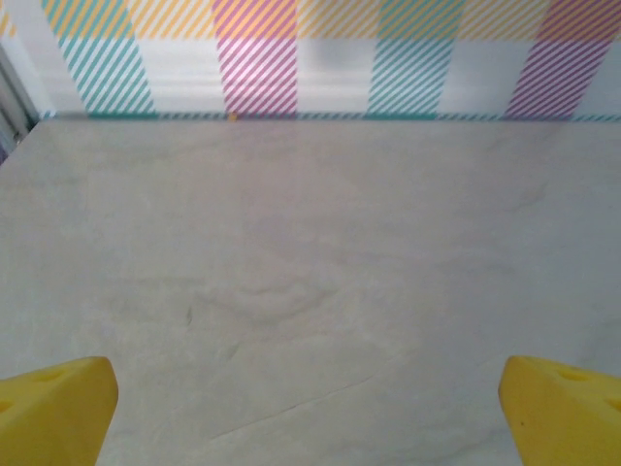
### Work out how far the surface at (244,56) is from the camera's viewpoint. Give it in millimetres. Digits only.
428

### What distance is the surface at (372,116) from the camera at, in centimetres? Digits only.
47.8

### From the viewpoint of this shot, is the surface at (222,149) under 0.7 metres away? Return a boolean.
True

